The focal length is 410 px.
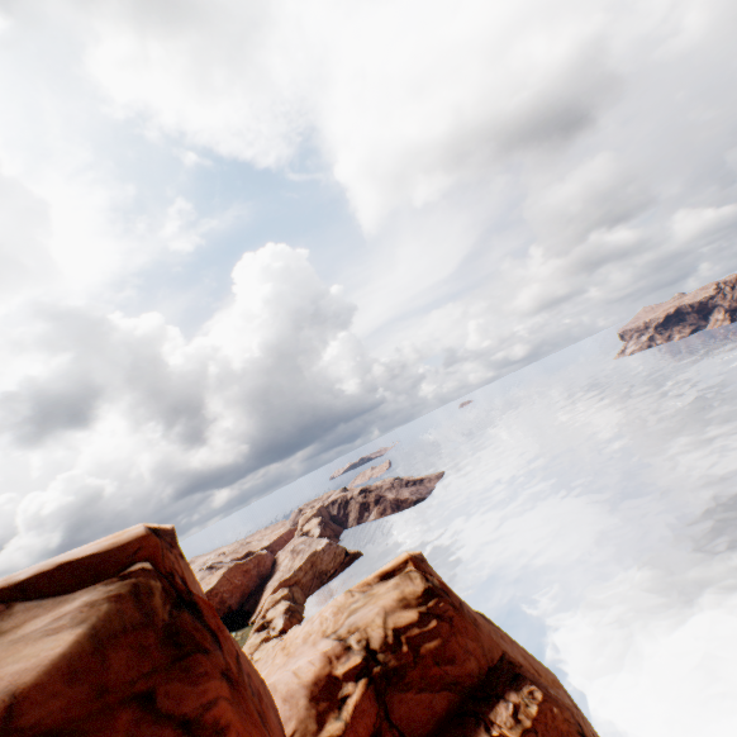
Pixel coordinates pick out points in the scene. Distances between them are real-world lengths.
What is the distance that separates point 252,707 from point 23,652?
11.3ft

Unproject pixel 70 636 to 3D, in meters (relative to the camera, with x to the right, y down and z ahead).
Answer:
(-4.26, 3.83, 5.57)

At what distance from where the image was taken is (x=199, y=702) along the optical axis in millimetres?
5406

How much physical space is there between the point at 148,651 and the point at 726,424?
91860mm

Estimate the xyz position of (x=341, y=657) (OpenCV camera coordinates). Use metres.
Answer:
(-1.24, 12.71, 17.57)

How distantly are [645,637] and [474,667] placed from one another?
1124 inches

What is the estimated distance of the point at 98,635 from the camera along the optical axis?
5756mm

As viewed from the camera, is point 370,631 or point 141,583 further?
point 370,631

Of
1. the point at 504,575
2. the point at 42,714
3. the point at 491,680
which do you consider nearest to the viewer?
the point at 42,714

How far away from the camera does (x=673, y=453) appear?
70.1 metres

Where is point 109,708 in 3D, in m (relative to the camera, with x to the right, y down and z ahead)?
(-3.29, 4.32, 4.97)

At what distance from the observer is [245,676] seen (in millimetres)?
7032

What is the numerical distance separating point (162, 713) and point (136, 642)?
1.16m

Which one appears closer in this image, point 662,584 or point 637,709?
point 637,709

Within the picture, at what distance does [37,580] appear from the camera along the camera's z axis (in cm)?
661

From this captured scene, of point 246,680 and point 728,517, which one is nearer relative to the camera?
point 246,680

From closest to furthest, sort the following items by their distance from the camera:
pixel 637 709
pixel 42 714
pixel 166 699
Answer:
pixel 42 714 → pixel 166 699 → pixel 637 709

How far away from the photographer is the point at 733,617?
1364 inches

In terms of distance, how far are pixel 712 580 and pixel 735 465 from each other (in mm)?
26207

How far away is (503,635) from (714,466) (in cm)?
5229

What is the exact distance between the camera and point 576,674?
1423 inches

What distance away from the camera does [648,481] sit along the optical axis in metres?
64.5

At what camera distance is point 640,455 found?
76.0 m
